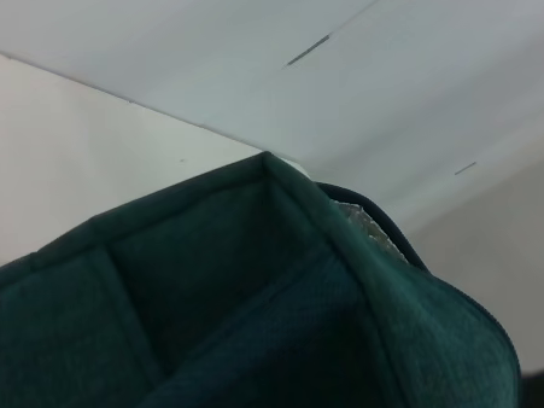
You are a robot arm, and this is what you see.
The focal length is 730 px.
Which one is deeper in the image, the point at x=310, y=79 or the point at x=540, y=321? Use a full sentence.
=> Checking the point at x=540, y=321 against the point at x=310, y=79, the farther from the camera turns out to be the point at x=540, y=321.
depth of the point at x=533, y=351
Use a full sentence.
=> In this image, the depth of the point at x=533, y=351 is roughly 152.7 centimeters.
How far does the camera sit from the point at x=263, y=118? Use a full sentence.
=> Relative to the camera, the point at x=263, y=118 sits at a depth of 73.1 centimeters.
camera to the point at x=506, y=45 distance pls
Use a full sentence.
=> The point at x=506, y=45 lies at roughly 82.9 centimeters from the camera.
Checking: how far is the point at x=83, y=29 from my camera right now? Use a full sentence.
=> The camera sees the point at x=83, y=29 at a depth of 47.7 centimeters.
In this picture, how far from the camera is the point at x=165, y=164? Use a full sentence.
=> The range from the camera to the point at x=165, y=164 is 58.9 centimeters.
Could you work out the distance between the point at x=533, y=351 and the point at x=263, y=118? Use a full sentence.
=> Between the point at x=533, y=351 and the point at x=263, y=118, the distance is 103.6 centimeters.
